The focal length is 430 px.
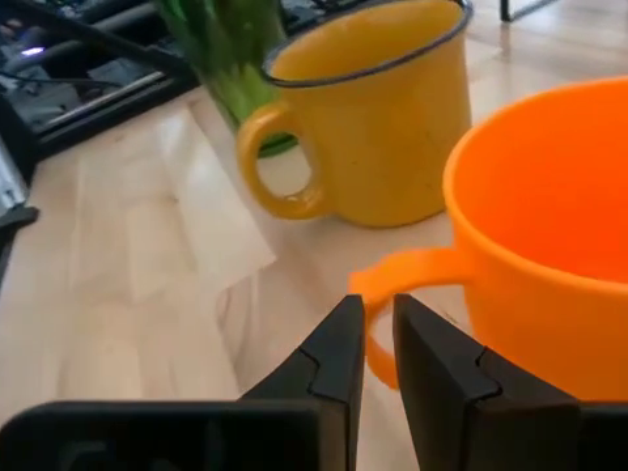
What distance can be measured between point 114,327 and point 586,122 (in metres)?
0.260

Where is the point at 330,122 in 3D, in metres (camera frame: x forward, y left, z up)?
(0.202, -0.008, 0.053)

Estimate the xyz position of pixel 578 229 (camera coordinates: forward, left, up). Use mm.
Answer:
(142, -92, 2)

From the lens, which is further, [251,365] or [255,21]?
[255,21]

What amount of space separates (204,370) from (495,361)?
0.172 metres

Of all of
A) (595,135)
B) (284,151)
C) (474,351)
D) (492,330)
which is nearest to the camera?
(474,351)

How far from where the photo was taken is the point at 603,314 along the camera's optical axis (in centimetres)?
7.8

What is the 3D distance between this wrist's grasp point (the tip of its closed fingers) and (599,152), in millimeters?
89

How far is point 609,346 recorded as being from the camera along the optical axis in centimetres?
8.2

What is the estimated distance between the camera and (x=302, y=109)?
0.204 meters

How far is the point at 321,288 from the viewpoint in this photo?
22.8 cm

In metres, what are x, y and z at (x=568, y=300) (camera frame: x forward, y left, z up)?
(0.080, -0.050, -0.013)

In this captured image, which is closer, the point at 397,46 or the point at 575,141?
the point at 575,141

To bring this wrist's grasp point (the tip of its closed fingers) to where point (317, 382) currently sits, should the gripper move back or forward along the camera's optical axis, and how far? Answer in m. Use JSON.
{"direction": "back", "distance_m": 0.045}

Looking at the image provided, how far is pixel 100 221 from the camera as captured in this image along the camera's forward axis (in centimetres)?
37.4

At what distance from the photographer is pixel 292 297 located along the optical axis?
0.230 m

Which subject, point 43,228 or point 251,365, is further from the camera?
point 43,228

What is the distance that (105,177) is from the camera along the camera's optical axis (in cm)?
44.4

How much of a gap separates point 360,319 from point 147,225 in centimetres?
28.9

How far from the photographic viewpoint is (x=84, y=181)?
457mm

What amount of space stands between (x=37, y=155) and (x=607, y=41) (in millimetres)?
617

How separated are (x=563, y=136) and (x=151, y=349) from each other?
219mm

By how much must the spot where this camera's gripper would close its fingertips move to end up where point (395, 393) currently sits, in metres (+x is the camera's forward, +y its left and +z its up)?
(0.062, -0.015, -0.045)

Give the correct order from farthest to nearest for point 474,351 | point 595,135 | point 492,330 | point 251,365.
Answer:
point 251,365 > point 595,135 > point 492,330 > point 474,351

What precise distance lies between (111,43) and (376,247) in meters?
0.459

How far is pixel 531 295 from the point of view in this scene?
0.284 ft

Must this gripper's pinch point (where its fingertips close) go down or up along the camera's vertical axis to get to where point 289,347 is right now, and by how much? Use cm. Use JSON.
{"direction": "down", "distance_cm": 3.4}
